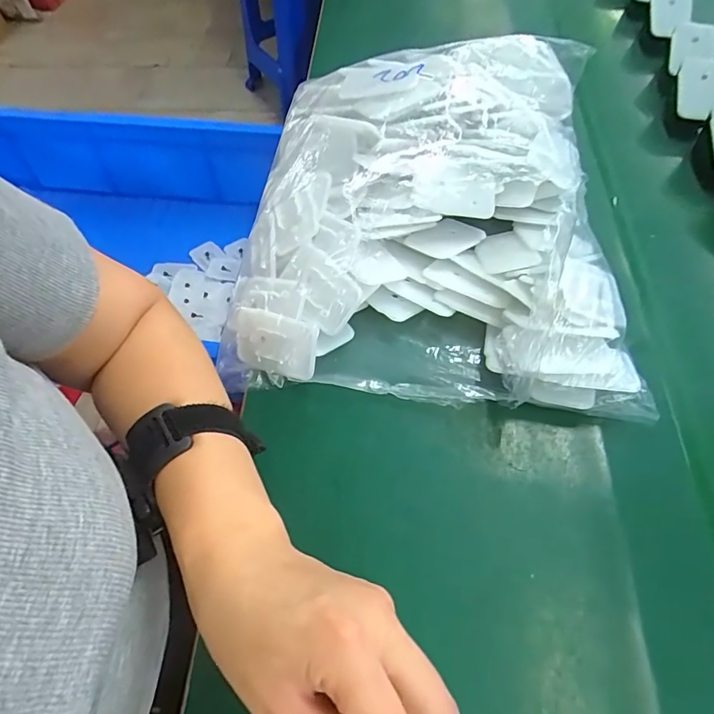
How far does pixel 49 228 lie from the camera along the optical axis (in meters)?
0.23

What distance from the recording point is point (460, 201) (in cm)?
35.1

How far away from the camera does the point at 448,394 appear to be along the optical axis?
32.9 cm

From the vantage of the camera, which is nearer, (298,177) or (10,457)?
(10,457)

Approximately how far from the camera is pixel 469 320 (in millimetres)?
350

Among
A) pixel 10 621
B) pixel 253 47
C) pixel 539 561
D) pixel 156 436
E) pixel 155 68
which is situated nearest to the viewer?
pixel 10 621

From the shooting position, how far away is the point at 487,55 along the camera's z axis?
1.270 ft

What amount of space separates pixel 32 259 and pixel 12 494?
0.359ft

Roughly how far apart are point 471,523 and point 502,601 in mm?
46

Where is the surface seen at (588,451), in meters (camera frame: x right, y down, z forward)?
(0.149, 0.061, 0.305)

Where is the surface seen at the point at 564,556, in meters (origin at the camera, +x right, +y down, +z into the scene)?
(0.123, 0.118, 0.280)

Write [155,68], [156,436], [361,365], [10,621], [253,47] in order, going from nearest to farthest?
[10,621], [156,436], [361,365], [253,47], [155,68]

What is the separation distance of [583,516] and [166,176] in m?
0.76

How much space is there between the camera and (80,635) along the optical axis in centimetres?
17.1

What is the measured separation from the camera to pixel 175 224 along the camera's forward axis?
0.81 meters

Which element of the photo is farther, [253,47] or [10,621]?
[253,47]

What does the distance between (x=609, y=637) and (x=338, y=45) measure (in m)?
1.09

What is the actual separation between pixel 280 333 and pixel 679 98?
0.44 metres

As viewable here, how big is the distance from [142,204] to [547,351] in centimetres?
73.9

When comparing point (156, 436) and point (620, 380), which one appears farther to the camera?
point (620, 380)

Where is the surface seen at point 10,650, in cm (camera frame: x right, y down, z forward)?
(-11.2, 9.5, 15.3)

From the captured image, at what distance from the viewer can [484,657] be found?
260 millimetres

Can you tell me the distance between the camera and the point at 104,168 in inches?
30.10
